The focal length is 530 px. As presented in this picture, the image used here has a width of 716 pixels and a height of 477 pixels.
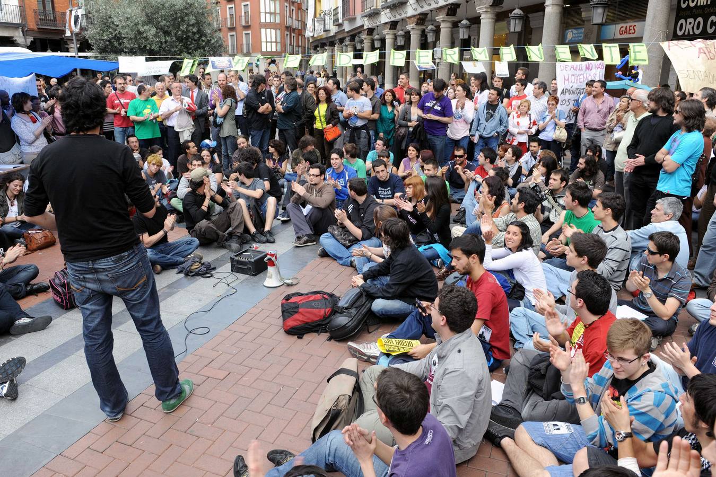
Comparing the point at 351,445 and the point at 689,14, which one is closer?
the point at 351,445

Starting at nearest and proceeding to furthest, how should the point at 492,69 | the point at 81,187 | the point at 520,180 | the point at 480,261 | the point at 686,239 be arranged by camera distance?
1. the point at 81,187
2. the point at 480,261
3. the point at 686,239
4. the point at 520,180
5. the point at 492,69

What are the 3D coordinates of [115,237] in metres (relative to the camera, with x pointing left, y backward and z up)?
(1.67, -3.64, 0.01)

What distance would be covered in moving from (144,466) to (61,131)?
31.9 ft

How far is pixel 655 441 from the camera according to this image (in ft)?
9.86

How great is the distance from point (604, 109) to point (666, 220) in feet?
13.2

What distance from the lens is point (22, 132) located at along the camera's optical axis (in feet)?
30.9

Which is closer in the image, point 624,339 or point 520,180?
point 624,339

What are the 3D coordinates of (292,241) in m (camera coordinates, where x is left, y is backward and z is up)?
(1.04, -8.41, -0.05)

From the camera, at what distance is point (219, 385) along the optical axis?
4.64 metres

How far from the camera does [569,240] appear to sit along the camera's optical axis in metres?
6.02

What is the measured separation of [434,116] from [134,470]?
8.08 metres

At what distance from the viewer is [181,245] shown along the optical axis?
751 cm

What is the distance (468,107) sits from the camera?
10320 millimetres

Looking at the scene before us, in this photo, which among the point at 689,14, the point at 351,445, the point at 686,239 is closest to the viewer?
the point at 351,445

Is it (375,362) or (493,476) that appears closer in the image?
(493,476)

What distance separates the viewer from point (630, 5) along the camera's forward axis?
587 inches

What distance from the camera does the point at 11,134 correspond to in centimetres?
945

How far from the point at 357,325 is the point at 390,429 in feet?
8.62

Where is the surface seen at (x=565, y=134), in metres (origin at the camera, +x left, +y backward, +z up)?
(-3.91, -9.95, 1.95)

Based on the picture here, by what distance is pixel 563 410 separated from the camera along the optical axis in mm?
3693

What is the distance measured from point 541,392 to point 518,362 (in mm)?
288

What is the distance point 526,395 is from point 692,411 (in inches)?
65.1
